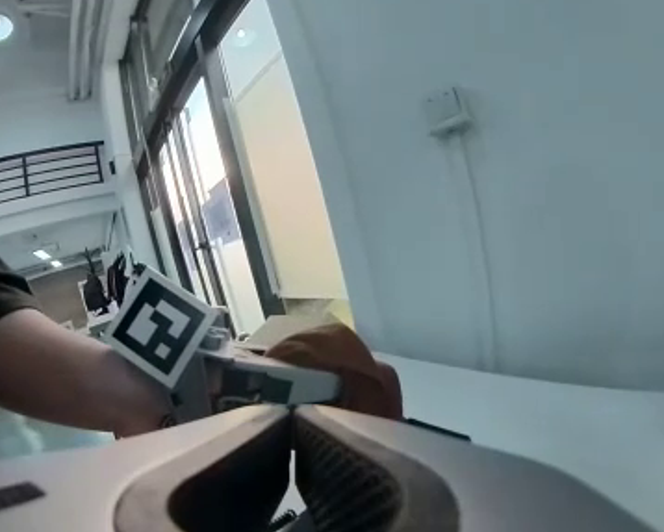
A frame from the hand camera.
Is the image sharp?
No, it is somewhat soft and blurry, with bright light coming through the windows.
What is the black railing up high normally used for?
Preventing falls
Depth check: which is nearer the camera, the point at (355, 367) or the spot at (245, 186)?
The point at (355, 367).
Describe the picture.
A tilted indoor view shows dark gripper jaws in front, a person's arm beside a device with a square black-and-white marker, a pale wall and tall windows.
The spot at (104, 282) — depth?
Roughly 3307 mm.
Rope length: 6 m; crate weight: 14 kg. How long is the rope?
6 m
